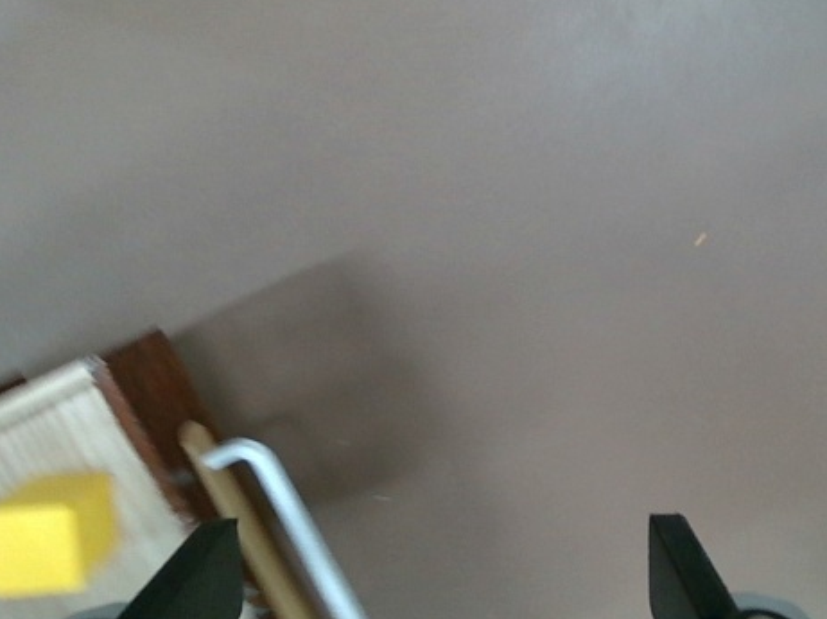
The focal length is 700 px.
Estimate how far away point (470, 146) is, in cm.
50.3
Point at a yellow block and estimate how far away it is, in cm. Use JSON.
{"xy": [49, 533], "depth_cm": 37.7}
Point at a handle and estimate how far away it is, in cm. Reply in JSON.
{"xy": [325, 575], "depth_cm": 41.1}
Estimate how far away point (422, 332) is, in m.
0.53
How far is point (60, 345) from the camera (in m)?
0.52
